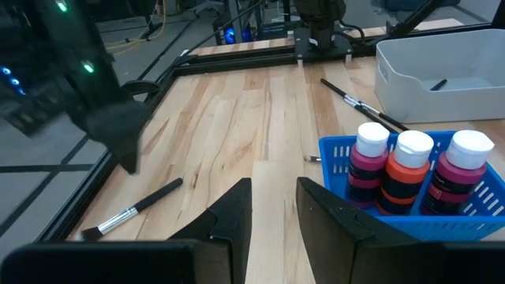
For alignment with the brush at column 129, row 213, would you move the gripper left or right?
left

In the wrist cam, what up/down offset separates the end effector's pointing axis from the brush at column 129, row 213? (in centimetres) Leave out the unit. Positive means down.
14.1

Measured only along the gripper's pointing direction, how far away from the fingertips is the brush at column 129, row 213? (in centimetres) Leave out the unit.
18.2

